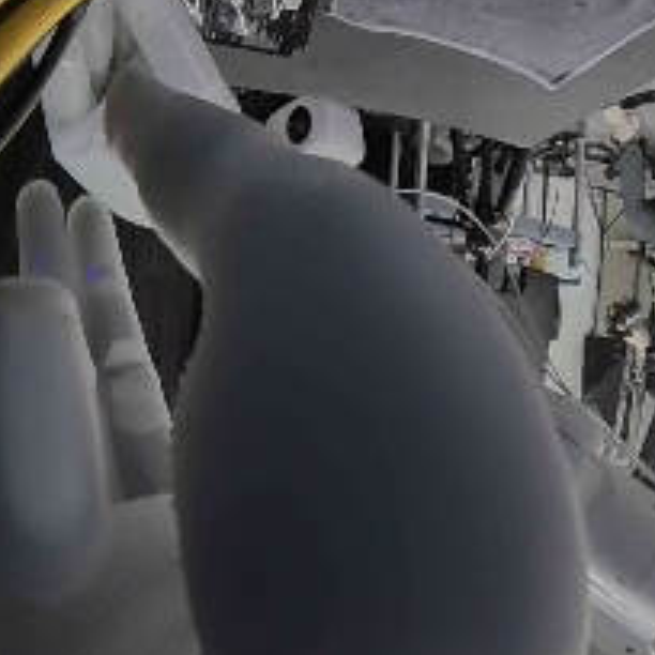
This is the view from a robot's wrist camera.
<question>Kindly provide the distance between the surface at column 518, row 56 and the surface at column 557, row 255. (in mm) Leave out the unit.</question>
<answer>1027</answer>
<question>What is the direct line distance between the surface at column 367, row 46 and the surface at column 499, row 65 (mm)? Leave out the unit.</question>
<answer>155</answer>
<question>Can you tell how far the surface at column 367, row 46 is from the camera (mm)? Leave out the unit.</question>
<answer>462</answer>
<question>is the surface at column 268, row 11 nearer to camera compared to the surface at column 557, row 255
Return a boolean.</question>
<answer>true</answer>
